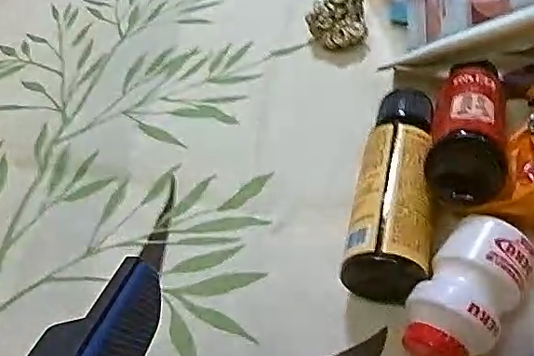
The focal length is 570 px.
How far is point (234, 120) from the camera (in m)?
0.214
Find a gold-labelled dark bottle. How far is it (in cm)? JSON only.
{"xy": [390, 230], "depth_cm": 14.7}
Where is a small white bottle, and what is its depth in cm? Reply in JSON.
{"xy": [458, 310], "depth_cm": 13.0}
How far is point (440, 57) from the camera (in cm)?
19.7
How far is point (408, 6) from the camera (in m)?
0.235
